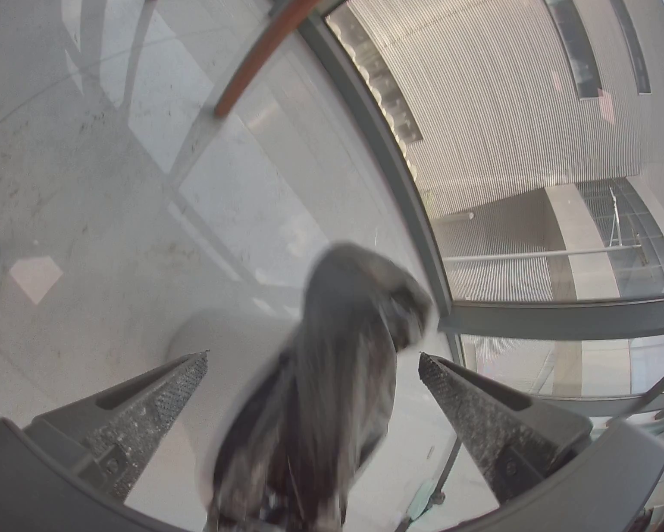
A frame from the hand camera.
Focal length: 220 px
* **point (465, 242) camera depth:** 86.0 cm.
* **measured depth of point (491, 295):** 99.4 cm.
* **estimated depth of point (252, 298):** 38.7 cm.
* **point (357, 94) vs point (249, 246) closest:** Point (249, 246).
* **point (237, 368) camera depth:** 35.8 cm.
